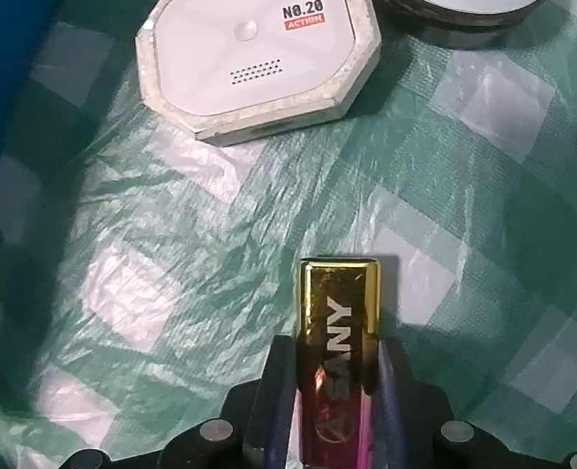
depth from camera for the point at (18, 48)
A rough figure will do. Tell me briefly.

That's 131 millimeters.

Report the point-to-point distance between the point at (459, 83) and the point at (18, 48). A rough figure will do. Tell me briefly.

Just about 161 millimeters.

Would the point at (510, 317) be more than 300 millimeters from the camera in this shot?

No

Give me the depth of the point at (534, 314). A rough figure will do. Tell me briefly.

It's 119 millimeters away.

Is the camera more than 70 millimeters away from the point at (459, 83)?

Yes

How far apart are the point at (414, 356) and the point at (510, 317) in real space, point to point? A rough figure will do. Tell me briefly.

They're about 33 millimeters apart.

